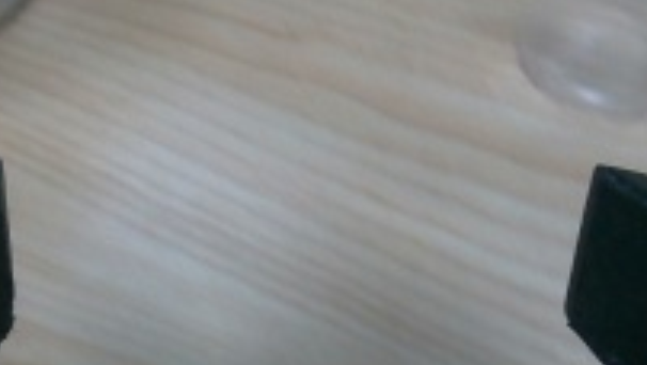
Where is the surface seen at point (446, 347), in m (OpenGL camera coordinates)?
(0.028, -0.039, -0.171)

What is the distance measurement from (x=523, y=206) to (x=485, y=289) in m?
0.028

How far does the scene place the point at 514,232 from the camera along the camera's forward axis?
0.626ft

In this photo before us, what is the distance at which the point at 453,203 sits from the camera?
0.194 m

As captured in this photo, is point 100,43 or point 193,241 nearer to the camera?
point 193,241

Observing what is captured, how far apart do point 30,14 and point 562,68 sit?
0.542 ft

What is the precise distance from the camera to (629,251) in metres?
0.089

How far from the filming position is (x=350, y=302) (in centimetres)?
17.5

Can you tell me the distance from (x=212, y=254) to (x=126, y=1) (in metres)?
0.100

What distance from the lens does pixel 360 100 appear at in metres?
0.211

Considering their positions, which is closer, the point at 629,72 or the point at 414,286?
the point at 414,286

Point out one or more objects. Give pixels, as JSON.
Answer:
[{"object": "clear cup", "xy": [590, 59]}]

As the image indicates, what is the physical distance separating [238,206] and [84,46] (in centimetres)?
7.8

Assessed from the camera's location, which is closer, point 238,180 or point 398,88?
point 238,180

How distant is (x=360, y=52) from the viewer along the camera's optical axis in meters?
0.222

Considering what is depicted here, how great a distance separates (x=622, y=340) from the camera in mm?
90

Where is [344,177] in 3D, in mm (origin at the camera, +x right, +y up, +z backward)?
(5, 1, -195)

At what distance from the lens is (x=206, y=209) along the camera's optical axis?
18.5 cm
